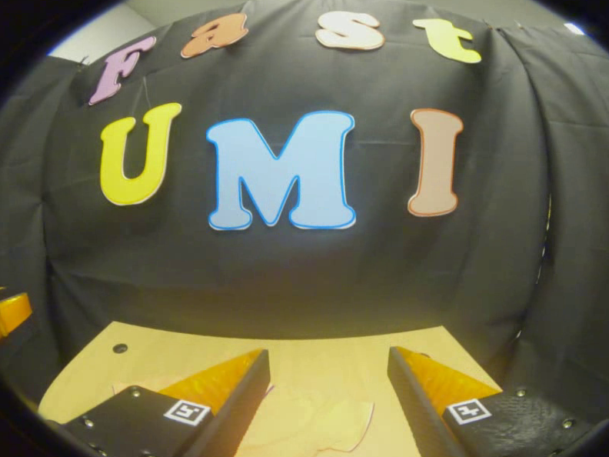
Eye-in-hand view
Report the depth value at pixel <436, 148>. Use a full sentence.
Pixel <436, 148> sits 60.7 centimeters from the camera.

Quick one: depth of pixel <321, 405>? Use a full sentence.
Pixel <321, 405> lies at roughly 38.7 centimeters from the camera.

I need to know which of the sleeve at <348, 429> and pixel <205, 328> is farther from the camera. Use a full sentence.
In terms of distance to the camera, between the sleeve at <348, 429> and pixel <205, 328> the larger belongs to pixel <205, 328>.

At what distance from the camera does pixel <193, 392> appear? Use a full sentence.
Looking through the camera, pixel <193, 392> is about 8.0 centimeters away.

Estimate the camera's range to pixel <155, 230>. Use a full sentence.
Pixel <155, 230> has a depth from the camera of 64.8 centimeters.

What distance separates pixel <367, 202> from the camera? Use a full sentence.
From where the picture was taken, pixel <367, 202> is about 63.7 centimeters away.

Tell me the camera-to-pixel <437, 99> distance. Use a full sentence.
From the viewpoint of this photo, pixel <437, 99> is 59.5 centimeters away.

